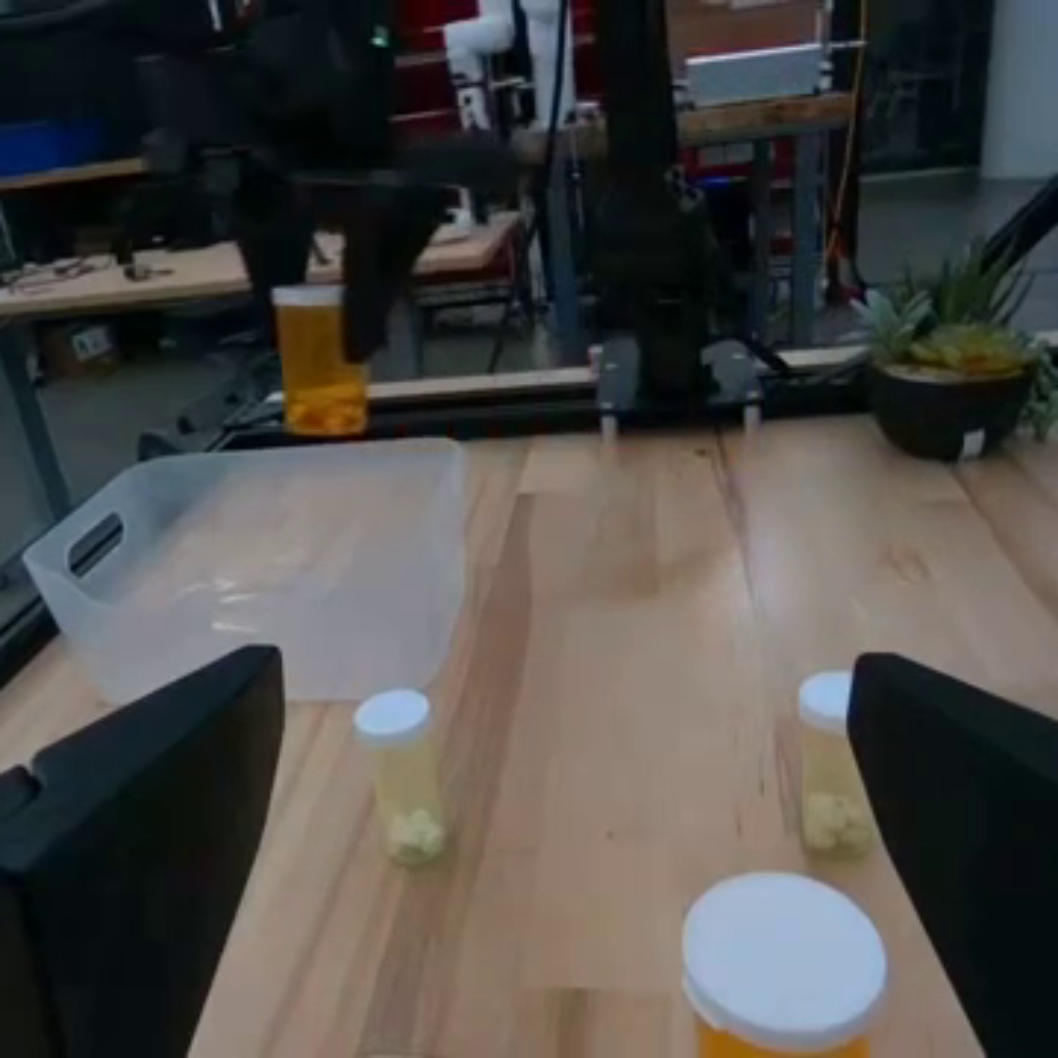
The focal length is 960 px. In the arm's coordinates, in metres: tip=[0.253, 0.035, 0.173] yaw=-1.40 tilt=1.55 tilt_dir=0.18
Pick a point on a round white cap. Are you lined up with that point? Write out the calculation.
Round white cap: pixel (392, 715)
Going straight down, the gripper lands: below the image
Offset right in the image ≈ -0.062 m
Offset up in the image ≈ 0.187 m
Image right, in the arm's axes = (cos(yaw), sin(yaw)) = (cos(-1.40), sin(-1.40)) = (0.170, -0.985)
Image up, in the arm's axes = (-sin(yaw), cos(yaw)) = (0.985, 0.170)
Move = offset right × image right + offset up × image up = -0.062 × (0.170, -0.985) + 0.187 × (0.985, 0.170) = (0.174, 0.093) m
Target = tip + move = (0.253, 0.035) + (0.174, 0.093) = (0.427, 0.128) m
Distance to move = √(0.174² + 0.093²) = 0.197 m
Lined up (within 0.02 m)? 0.197 ≥ 0.02, so no
